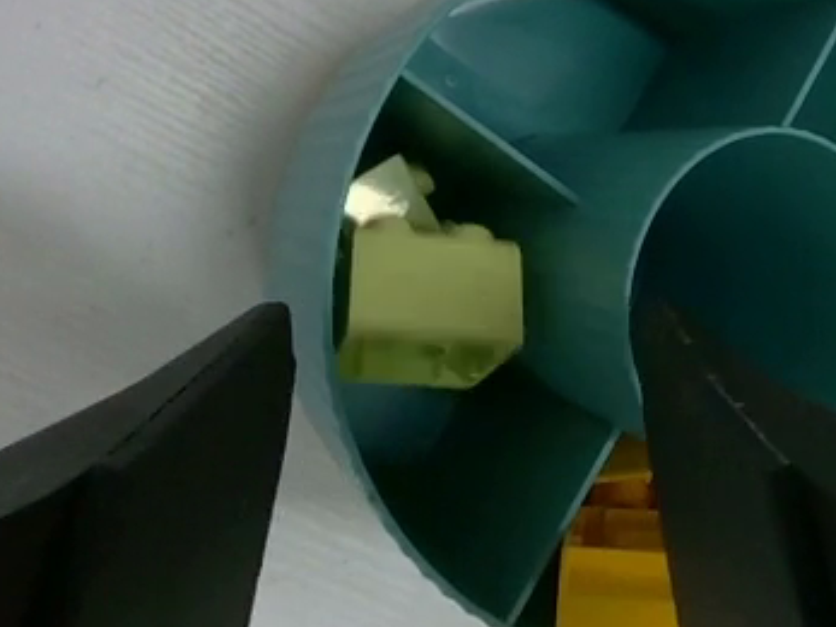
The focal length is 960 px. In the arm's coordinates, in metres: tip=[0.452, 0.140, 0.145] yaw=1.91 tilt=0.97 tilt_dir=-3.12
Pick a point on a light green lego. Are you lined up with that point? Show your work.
Light green lego: pixel (432, 293)
Spot straight below the gripper: (399, 304)
Offset right in the picture ≈ 0.006 m
Offset up in the picture ≈ 0.002 m
Picture right, in the arm's axes = (cos(yaw), sin(yaw)) = (cos(1.91), sin(1.91)) = (-0.333, 0.943)
Picture up, in the arm's axes = (-sin(yaw), cos(yaw)) = (-0.943, -0.333)
Move = offset right × picture right + offset up × picture up = 0.006 × (-0.333, 0.943) + 0.002 × (-0.943, -0.333) = (-0.004, 0.005) m
Target = tip + move = (0.452, 0.140) + (-0.004, 0.005) = (0.448, 0.145) m
Length of the move = √((-0.004)² + 0.005²) = 0.006 m
Lined up (within 0.02 m)? 0.006 < 0.02, so yes
